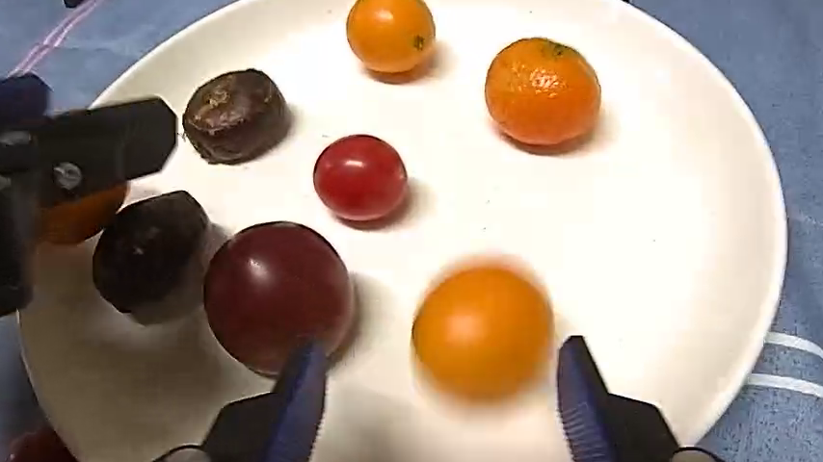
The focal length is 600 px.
### To stop the blurred orange fruit located at x=483, y=330 from being pushed sideways into the dark red plum, which side of the blurred orange fruit located at x=483, y=330 should a stopper go on, left or right, as the camera sees it?
left

### A guess about which side of the blurred orange fruit located at x=483, y=330 the dark red plum is on turned out correct. Which side was guessed, right or left?
left

